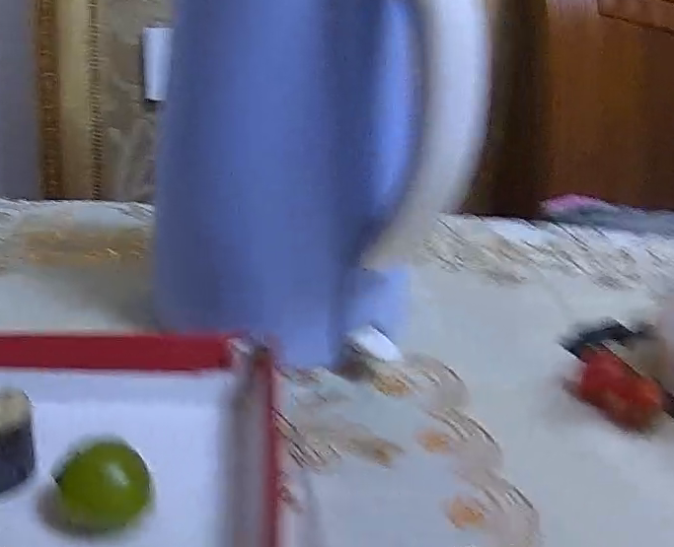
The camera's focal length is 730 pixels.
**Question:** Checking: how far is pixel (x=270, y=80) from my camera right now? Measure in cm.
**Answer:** 33.7 cm

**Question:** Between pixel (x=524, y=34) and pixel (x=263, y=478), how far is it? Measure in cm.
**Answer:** 89.2 cm

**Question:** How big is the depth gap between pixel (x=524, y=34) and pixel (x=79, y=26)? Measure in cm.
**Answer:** 19.8 cm

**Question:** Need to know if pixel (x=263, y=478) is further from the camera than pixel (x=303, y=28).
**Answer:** no

